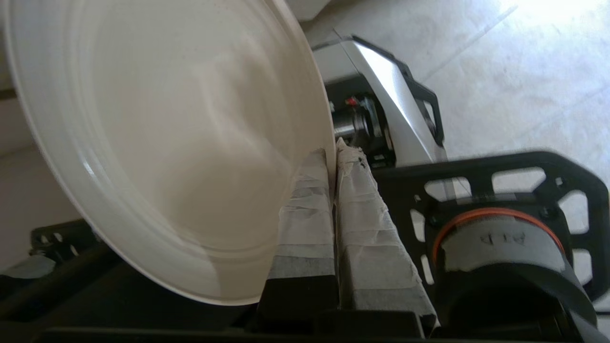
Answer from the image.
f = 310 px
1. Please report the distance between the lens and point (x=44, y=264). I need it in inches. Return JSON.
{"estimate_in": 19.6}
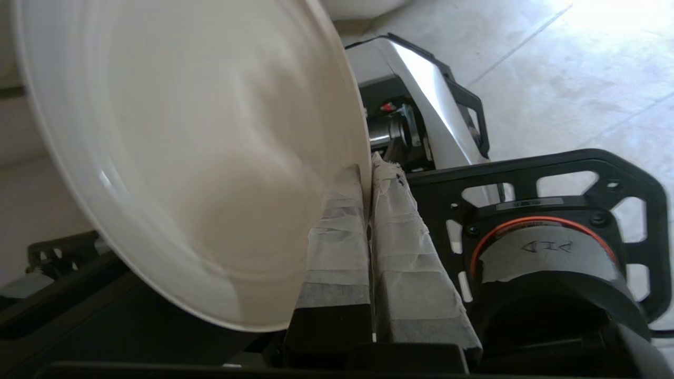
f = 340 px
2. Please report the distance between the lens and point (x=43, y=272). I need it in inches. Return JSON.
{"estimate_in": 20.3}
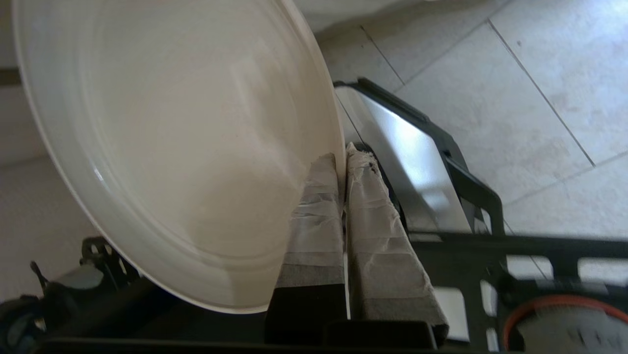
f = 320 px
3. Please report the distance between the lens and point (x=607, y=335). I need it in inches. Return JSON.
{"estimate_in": 7.8}
